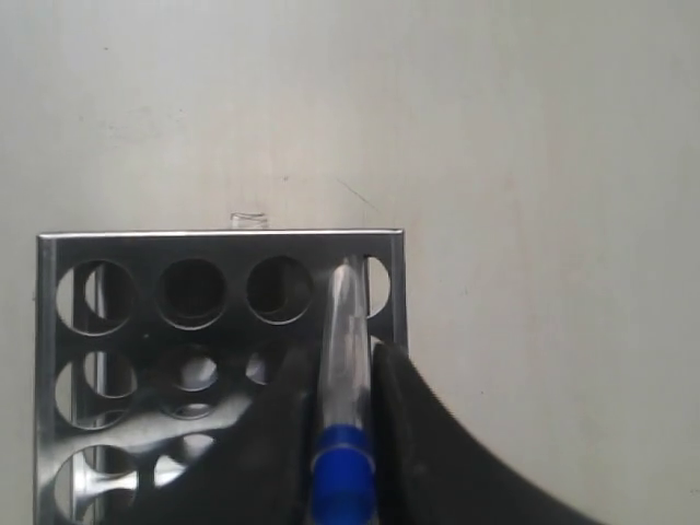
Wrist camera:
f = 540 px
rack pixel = [141, 246]
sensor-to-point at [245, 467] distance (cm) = 7.1
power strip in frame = N
